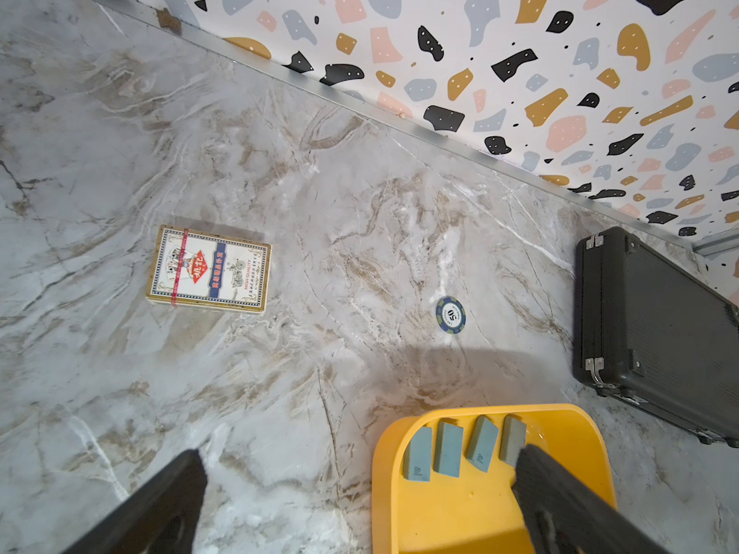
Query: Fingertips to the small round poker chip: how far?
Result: about 28.4 cm
